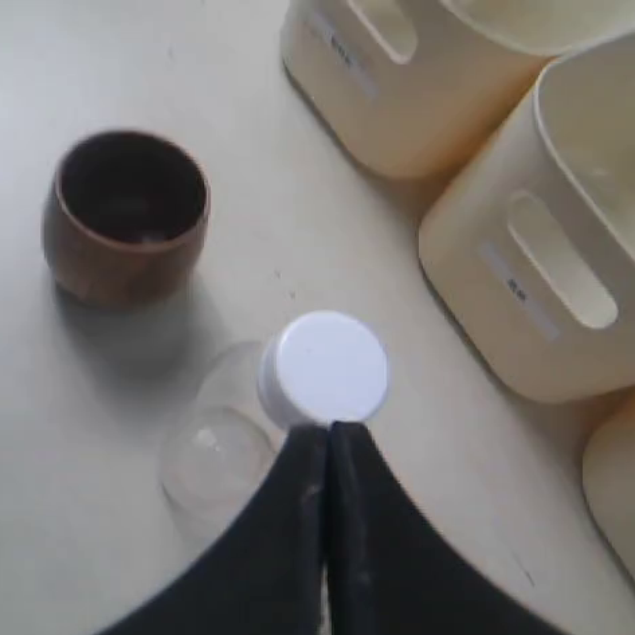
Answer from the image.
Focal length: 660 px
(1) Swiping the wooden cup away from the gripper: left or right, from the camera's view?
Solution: left
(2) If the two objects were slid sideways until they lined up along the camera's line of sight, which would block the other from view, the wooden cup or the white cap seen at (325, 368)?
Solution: the white cap
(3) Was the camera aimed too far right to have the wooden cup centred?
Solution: yes
